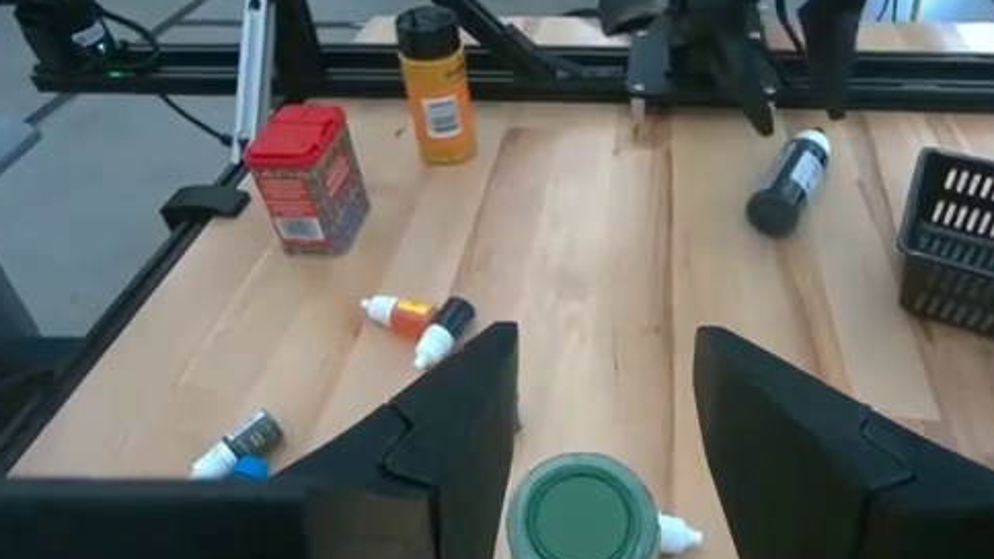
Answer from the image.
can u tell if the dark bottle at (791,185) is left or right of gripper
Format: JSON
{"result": "right"}

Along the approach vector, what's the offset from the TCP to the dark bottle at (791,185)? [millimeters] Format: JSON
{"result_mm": 329}

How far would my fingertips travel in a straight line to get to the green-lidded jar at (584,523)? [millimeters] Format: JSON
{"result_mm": 107}

